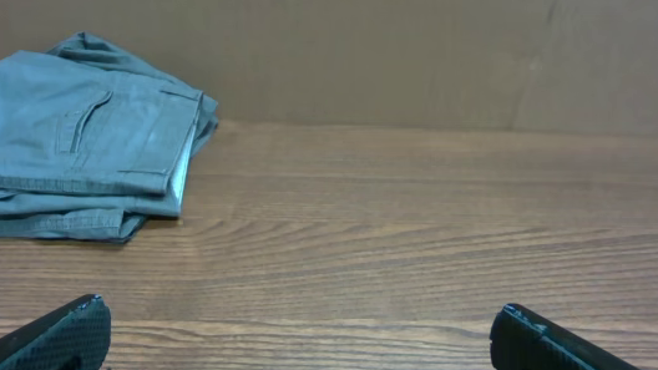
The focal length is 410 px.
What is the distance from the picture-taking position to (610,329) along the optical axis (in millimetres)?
325

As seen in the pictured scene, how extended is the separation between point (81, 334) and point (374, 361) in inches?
9.07

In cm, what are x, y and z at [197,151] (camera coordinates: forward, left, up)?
(50.7, 16.8, 4.3)

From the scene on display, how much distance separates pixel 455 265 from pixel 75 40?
0.526 metres

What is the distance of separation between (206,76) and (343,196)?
0.275 metres

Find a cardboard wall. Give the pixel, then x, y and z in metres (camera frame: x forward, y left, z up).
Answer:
[401, 25], at (0.549, -0.098, 0.216)

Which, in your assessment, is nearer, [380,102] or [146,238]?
[146,238]

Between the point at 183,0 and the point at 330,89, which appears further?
the point at 330,89

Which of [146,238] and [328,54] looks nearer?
[146,238]

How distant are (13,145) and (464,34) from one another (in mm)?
557

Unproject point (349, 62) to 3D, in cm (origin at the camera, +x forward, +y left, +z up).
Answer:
(57.1, -2.9, 17.3)

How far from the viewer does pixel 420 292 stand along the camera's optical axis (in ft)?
1.111

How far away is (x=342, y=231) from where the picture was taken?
39.7cm

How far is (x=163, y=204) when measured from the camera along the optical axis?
0.368 m

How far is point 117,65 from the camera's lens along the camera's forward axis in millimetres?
503

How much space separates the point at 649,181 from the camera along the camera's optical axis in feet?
1.793

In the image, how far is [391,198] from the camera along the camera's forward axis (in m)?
0.454

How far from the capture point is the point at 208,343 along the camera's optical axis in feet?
0.902
